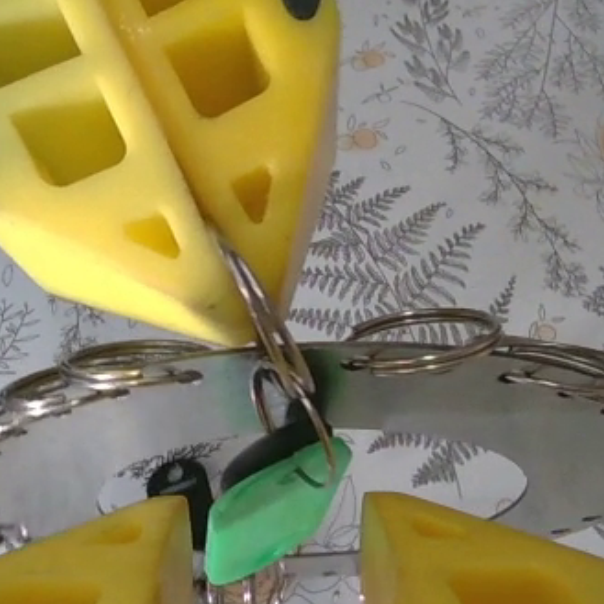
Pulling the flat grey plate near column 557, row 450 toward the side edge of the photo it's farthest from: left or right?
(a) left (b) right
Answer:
a
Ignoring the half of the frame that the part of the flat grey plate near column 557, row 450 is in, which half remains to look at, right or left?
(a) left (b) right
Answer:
a
